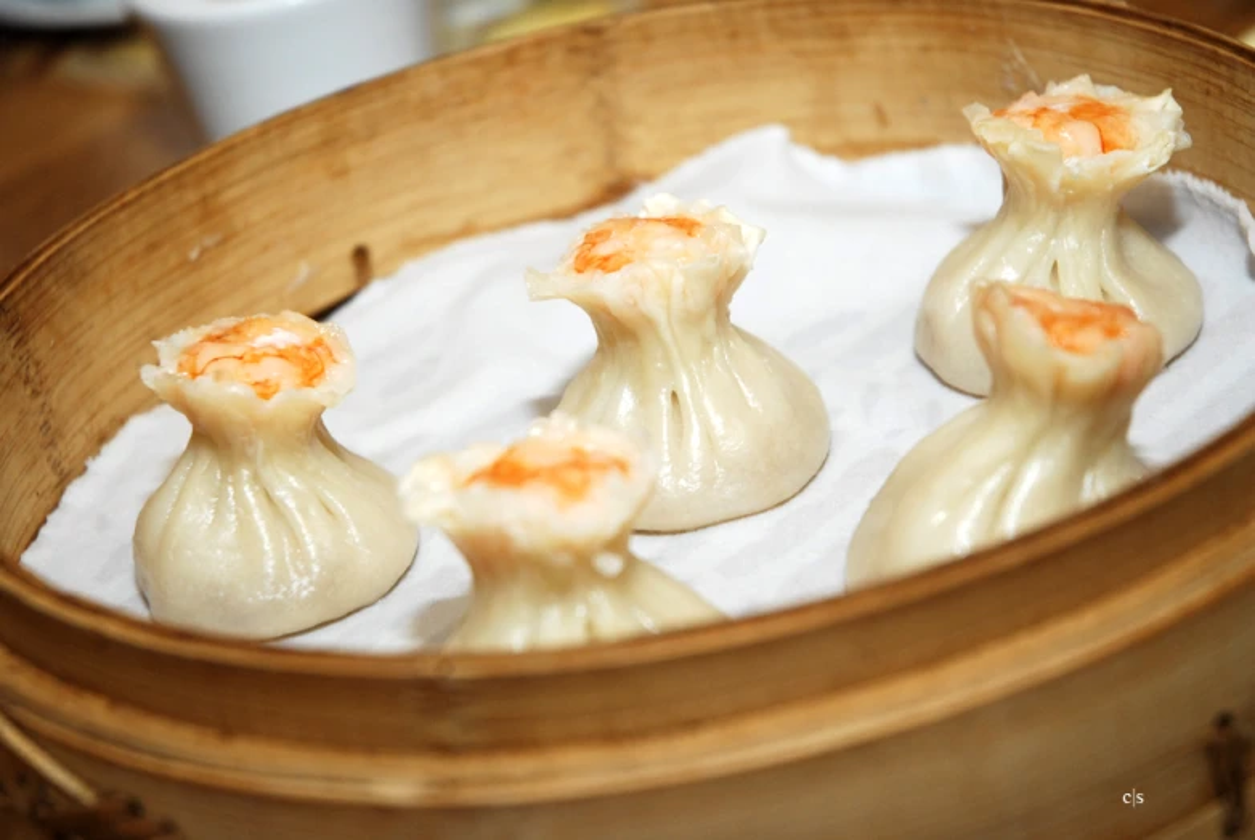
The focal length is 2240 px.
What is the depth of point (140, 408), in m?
0.415
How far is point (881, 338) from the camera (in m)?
0.416
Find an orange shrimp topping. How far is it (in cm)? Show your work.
Position in the image: (549, 468)
Endpoints: (466, 479), (626, 468)
Apparent span = √((626 − 466)² + (479 − 468)²) = 160 px
Real span ≈ 2.3 cm
Distance from the camera = focal length × real span ÷ apparent span = 2240 × 2.3 ÷ 160 = 32.2 cm
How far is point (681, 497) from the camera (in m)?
0.373
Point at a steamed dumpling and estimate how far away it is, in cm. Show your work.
Position in the image: (689, 363)
Endpoints: (615, 219), (759, 508)
Apparent span = √((759 − 615)² + (508 − 219)²) = 323 px
Real span ≈ 5.5 cm
Distance from the camera = focal length × real span ÷ apparent span = 2240 × 5.5 ÷ 323 = 38.1 cm
